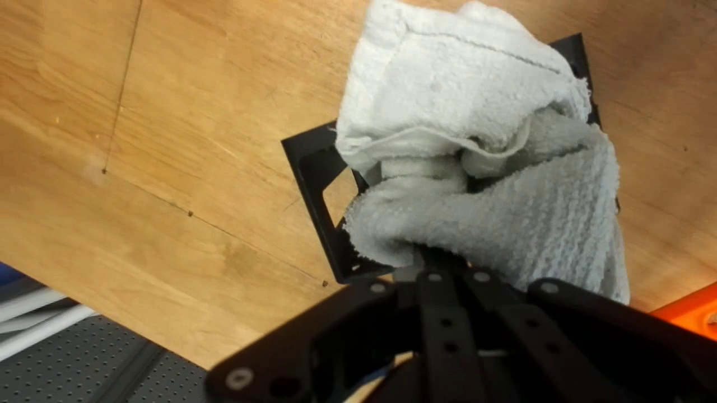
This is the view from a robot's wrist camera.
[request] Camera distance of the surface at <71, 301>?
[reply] 843 millimeters
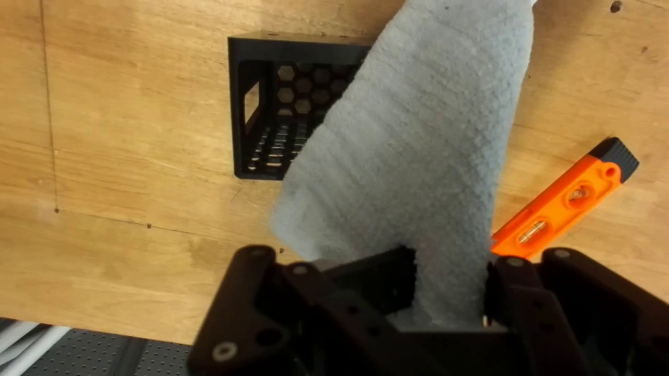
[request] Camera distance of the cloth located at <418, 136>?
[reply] 145 millimeters
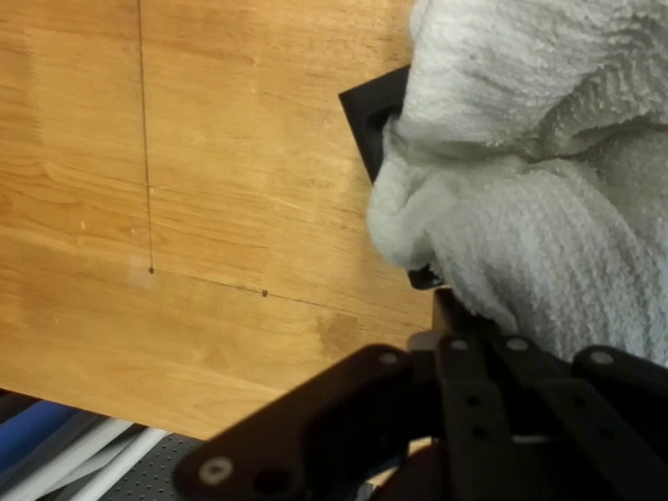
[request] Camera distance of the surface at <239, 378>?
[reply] 400 millimeters
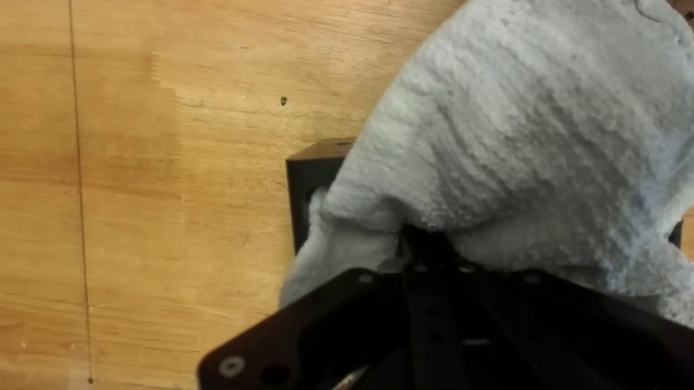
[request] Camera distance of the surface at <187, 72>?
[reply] 263 millimeters
